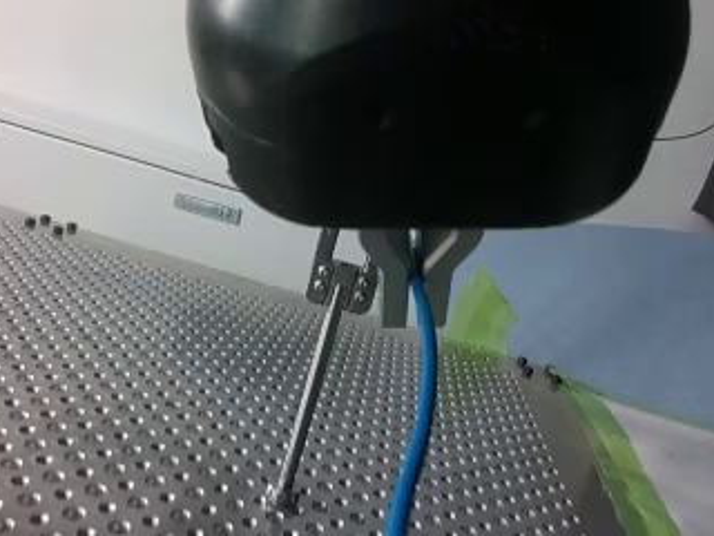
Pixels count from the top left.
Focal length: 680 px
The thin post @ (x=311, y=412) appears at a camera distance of 331 mm.
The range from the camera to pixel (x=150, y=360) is 457 mm.
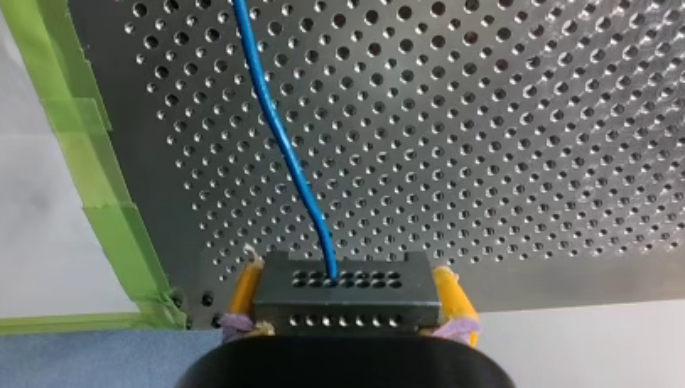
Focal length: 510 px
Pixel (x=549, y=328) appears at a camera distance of 634 mm.
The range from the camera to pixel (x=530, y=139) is 362 mm.
